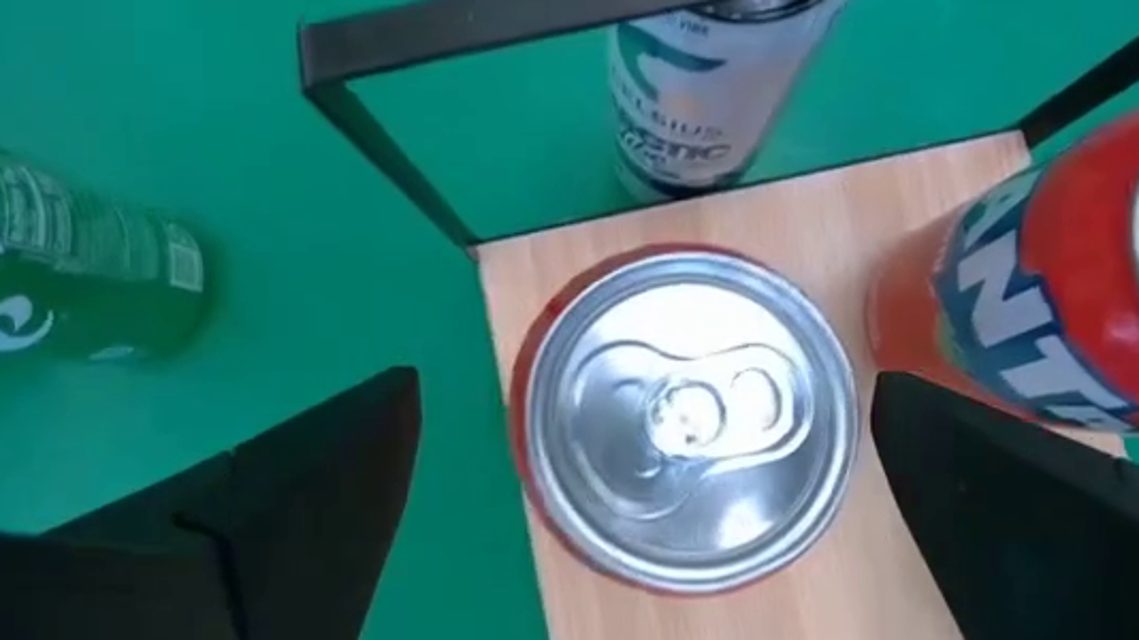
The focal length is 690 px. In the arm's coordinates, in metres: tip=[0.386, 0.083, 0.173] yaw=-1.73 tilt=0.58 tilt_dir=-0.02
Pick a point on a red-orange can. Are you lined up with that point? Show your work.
Red-orange can: pixel (1112, 299)
Where the gripper would land: (654, 399)
Offset right in the picture ≈ 0.079 m
Offset up in the picture ≈ 0.017 m
Picture right, in the arm's axes = (cos(yaw), sin(yaw)) = (cos(-1.73), sin(-1.73)) = (-0.159, -0.987)
Picture up, in the arm's axes = (-sin(yaw), cos(yaw)) = (0.987, -0.159)
Move = offset right · picture right + offset up · picture up = 0.079 · (-0.159, -0.987) + 0.017 · (0.987, -0.159) = (0.004, -0.081) m
New position = tip + move = (0.386, 0.083) + (0.004, -0.081) = (0.390, 0.002) m
Length of the move = √(0.004² + (-0.081)²) = 0.081 m
Lined up (within 0.02 m)? 0.081 ≥ 0.02, so no
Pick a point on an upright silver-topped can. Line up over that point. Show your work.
Upright silver-topped can: pixel (683, 417)
Where the gripper would land: (654, 399)
Offset right in the picture ≈ 0.006 m
Offset up in the picture ≈ -0.003 m
Picture right, in the arm's axes = (cos(yaw), sin(yaw)) = (cos(-1.73), sin(-1.73)) = (-0.159, -0.987)
Picture up, in the arm's axes = (-sin(yaw), cos(yaw)) = (0.987, -0.159)
Move = offset right · picture right + offset up · picture up = 0.006 · (-0.159, -0.987) + (-0.003) · (0.987, -0.159) = (-0.004, -0.005) m
New position = tip + move = (0.386, 0.083) + (-0.004, -0.005) = (0.382, 0.078) m
Length of the move = √((-0.004)² + (-0.005)²) = 0.006 m
Lined up to begin with (within 0.02 m)? 0.006 < 0.02, so yes
